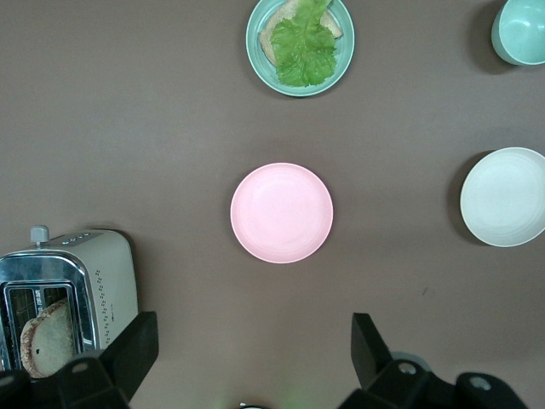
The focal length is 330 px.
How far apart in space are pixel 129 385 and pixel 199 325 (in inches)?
23.97

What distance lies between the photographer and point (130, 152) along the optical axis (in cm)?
64.3

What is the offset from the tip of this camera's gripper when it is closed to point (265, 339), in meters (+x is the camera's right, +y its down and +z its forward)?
(-0.011, 0.218, 0.538)

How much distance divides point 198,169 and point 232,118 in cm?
11.9

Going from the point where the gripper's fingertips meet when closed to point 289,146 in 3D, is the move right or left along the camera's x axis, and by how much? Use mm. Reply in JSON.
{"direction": "right", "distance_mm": 38}

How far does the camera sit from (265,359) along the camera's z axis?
0.709m

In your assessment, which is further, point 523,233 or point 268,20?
point 523,233

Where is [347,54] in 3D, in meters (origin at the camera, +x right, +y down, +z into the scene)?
(0.132, -0.282, 0.604)

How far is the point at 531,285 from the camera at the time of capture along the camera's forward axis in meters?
0.693

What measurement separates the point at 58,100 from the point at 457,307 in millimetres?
908

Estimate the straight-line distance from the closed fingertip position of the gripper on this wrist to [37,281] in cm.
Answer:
48.8

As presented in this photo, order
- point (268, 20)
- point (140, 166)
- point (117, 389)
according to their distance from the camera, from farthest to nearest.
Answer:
point (140, 166)
point (268, 20)
point (117, 389)

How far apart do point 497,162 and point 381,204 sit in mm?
235

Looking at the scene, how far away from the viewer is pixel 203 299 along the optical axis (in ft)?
2.258

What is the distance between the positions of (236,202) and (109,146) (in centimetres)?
27.1

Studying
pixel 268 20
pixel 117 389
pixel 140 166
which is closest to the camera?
pixel 117 389

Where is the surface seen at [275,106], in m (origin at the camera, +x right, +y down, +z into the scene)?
(0.001, -0.196, 0.634)

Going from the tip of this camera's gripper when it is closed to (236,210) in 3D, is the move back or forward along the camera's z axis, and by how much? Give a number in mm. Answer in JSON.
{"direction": "forward", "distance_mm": 482}

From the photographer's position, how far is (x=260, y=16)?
23.50 inches

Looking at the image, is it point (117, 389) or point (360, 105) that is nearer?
point (117, 389)

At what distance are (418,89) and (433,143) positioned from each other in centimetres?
10.9

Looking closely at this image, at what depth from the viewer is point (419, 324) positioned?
2.298 feet

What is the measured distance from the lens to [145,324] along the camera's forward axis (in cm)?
13.7

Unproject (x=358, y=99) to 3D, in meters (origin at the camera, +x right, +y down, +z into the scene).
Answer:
(0.160, -0.210, 0.634)

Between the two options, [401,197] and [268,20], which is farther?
[401,197]

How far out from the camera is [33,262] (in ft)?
1.624

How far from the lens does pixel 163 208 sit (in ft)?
2.165
